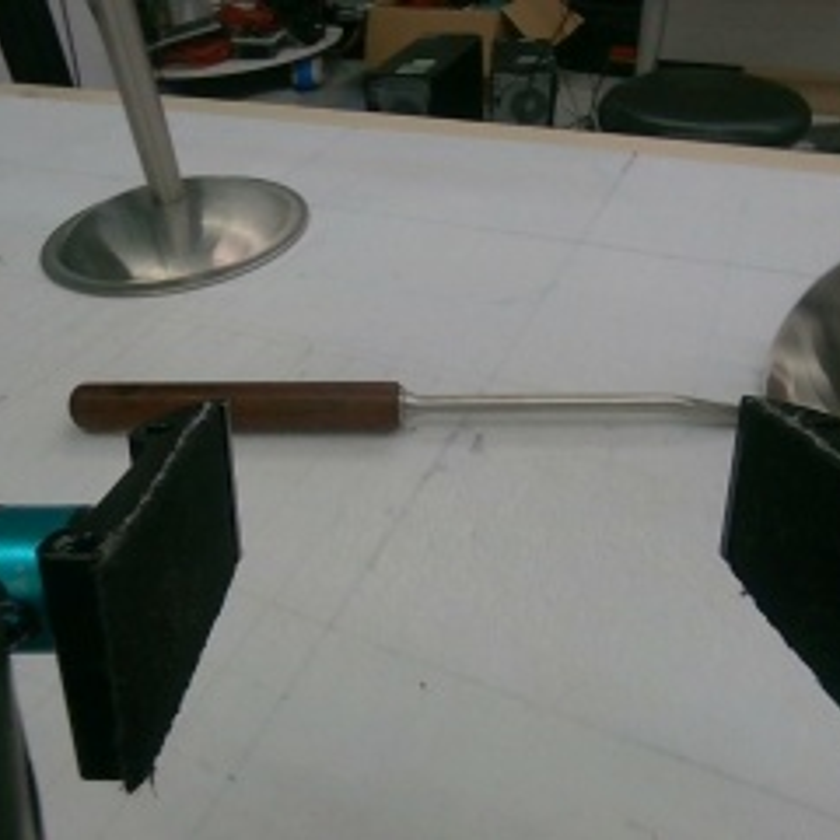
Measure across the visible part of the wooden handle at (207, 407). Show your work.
Physical size ~ 12.3 cm
Edge pixels: (71, 407), (400, 407)
Size in the image = 400 - 71 = 329 px
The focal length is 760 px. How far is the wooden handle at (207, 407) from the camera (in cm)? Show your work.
Distance = focal length * physical size / size in the image = 760 * 12.3 / 329 = 28.4 cm
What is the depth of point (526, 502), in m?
0.25
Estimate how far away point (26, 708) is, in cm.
20.0
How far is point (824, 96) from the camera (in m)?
1.77
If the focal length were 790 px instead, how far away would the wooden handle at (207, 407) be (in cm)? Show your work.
Distance = focal length * physical size / size in the image = 790 * 12.3 / 329 = 29.5 cm
